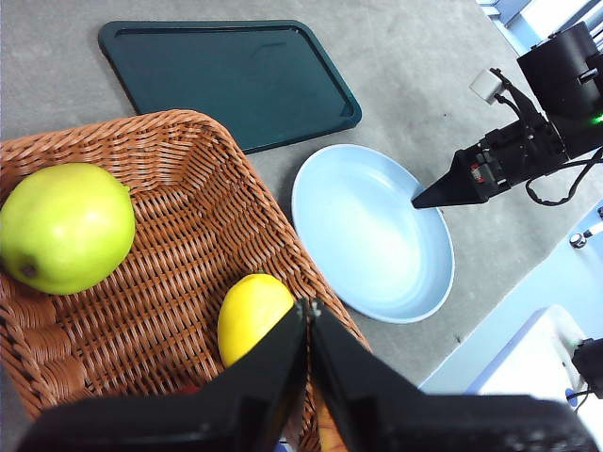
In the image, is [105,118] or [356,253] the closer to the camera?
[105,118]

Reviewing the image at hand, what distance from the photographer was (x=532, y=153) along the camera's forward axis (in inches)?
15.59

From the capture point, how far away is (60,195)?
243 mm

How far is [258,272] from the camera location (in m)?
0.34

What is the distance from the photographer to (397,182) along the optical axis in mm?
513

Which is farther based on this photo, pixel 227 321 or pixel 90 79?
pixel 90 79

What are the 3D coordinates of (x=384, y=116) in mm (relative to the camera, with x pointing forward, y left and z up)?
(575, -102, 149)

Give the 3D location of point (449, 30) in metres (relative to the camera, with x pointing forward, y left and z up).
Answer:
(0.791, -0.259, 0.361)

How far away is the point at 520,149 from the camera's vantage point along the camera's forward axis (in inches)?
15.86

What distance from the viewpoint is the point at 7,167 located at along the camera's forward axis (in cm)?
26.2

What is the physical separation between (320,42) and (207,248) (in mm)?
364

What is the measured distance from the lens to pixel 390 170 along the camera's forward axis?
50.8cm

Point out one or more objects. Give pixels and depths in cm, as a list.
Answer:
- lemon (252, 313): 28.6 cm

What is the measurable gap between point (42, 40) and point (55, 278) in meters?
0.25

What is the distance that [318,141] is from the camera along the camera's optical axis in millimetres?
492

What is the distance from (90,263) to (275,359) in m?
0.20

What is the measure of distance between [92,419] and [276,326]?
59 millimetres
